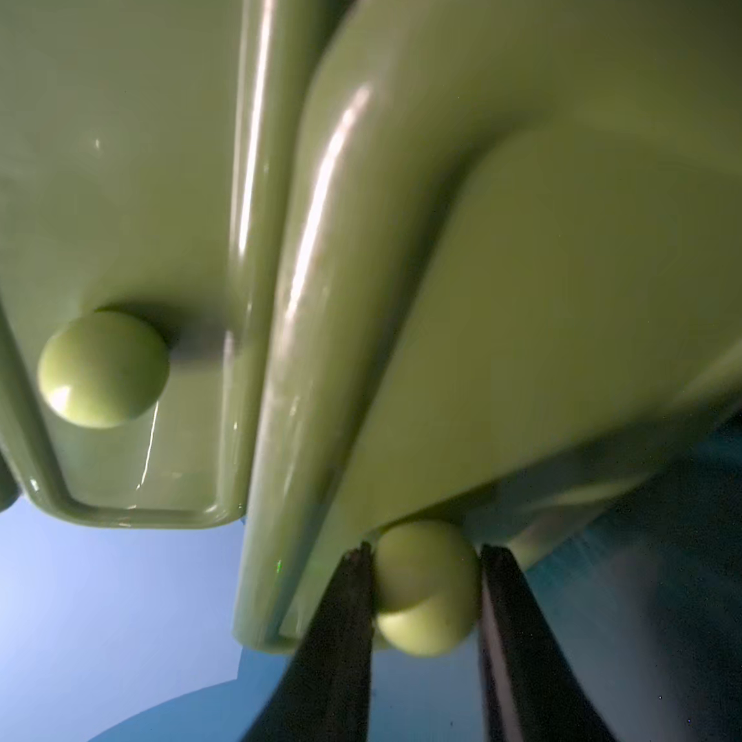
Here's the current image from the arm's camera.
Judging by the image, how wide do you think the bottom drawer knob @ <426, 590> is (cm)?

2.0 centimetres, roughly.

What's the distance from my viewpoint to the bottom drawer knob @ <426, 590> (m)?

Its depth is about 0.079 metres.

